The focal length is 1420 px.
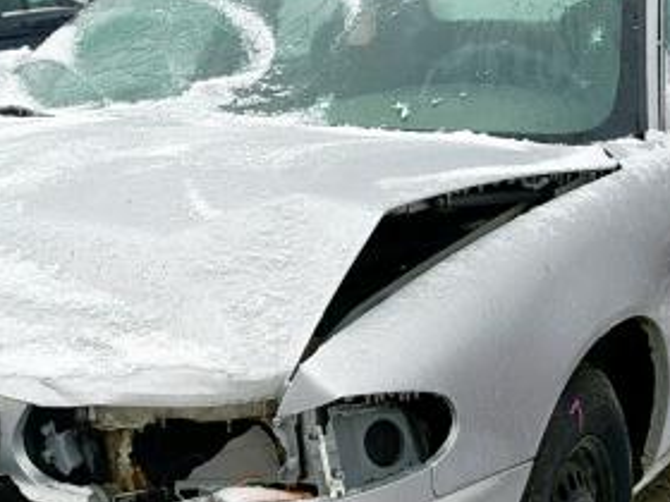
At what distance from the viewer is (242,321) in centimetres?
210

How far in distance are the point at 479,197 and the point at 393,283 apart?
0.42 meters

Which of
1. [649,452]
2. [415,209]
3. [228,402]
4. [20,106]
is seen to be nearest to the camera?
[228,402]

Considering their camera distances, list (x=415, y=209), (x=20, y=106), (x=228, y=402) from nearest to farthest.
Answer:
(x=228, y=402) → (x=415, y=209) → (x=20, y=106)

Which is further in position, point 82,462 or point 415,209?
point 415,209

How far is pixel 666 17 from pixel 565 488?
134 centimetres

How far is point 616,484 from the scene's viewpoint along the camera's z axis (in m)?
2.69

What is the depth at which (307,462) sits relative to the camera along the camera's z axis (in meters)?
2.03

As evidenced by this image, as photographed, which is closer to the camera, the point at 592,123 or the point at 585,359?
the point at 585,359

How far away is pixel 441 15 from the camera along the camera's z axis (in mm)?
3403

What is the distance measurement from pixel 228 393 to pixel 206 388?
0.10 ft

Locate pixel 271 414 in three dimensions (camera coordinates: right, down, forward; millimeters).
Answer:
(-90, 234, 2020)

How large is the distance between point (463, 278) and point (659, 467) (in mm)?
1072

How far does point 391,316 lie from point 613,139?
110 cm

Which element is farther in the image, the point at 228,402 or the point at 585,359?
the point at 585,359

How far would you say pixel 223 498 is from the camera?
1.99 m

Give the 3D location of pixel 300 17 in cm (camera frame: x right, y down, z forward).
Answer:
(-9, -58, 355)

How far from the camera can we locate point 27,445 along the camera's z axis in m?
2.03

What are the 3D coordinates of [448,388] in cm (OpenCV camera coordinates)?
(16, 20, 210)

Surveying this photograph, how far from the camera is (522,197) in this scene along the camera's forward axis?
2.71 metres

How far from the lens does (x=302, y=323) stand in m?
2.09

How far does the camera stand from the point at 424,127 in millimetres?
3149

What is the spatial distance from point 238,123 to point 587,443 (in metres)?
1.12
